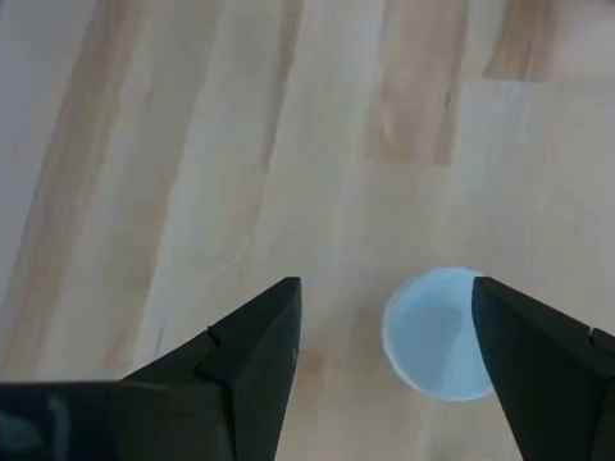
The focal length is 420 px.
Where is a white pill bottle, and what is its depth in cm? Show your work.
Pixel: (434, 336)
Edge pixels: (425, 272), (440, 398)
Apparent size = sqrt((440 - 425)^2 + (398 - 272)^2) = 127 px
True size: about 3.3 cm
Distance from the camera = focal length * true size / apparent size = 420 * 3.3 / 127 = 10.9 cm
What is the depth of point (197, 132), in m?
0.216
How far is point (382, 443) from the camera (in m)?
0.173
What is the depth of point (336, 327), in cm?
18.5
